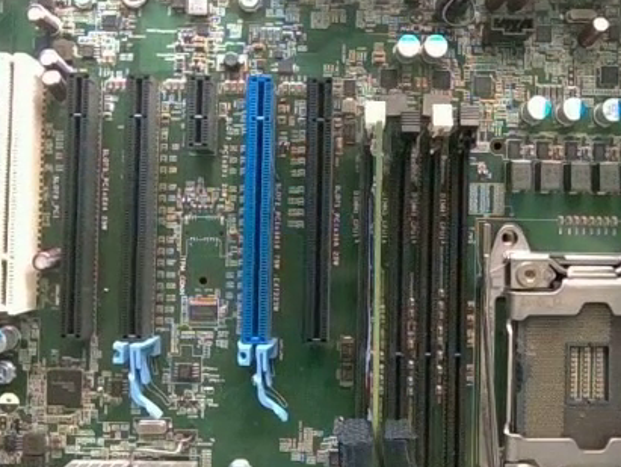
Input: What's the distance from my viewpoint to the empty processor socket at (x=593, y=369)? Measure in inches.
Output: Approximately 8.1 in.
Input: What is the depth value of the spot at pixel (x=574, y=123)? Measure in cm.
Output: Approximately 20.7 cm.
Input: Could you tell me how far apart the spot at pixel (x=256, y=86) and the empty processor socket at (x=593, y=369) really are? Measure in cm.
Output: Approximately 15.4 cm.
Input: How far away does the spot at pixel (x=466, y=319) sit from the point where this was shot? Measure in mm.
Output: Approximately 207 mm.
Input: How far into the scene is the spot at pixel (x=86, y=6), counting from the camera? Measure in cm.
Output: Approximately 21.3 cm.
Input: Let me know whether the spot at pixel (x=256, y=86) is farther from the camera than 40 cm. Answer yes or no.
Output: No.
